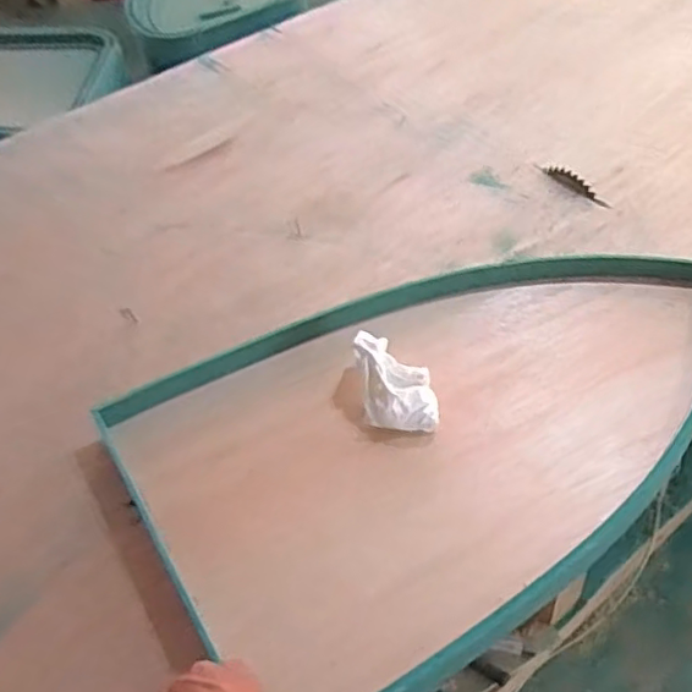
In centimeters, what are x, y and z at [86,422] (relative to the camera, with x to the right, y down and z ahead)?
(-31.2, 10.1, 95.0)

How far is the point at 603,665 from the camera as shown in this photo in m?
1.344

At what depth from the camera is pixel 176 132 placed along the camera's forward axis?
1342 millimetres

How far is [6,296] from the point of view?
111.5 centimetres

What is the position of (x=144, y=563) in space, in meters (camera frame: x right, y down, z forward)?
(-0.211, 0.235, 0.792)

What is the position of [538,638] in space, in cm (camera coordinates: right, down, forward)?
(34.9, 53.4, 123.1)

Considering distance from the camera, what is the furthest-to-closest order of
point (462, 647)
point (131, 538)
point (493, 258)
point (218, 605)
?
point (493, 258)
point (131, 538)
point (218, 605)
point (462, 647)

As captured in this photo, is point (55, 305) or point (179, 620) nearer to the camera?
point (179, 620)

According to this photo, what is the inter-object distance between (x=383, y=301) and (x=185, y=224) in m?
0.377

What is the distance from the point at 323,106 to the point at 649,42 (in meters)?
0.655

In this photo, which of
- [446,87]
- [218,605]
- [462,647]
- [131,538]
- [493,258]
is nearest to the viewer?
[462,647]

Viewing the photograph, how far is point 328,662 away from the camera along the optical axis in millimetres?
695

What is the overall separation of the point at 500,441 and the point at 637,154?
64.5 cm

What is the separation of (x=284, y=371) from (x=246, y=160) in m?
0.500

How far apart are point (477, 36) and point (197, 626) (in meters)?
1.237

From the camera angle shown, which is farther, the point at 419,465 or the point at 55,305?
the point at 55,305

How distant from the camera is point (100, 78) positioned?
7.553 feet

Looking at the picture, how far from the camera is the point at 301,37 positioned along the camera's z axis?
1.574 meters

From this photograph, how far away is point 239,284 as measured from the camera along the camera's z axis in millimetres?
1083

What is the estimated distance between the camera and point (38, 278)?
3.690 ft

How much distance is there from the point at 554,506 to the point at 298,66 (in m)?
1.040

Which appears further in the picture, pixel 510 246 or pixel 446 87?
pixel 446 87

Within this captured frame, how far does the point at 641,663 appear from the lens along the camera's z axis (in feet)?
4.418
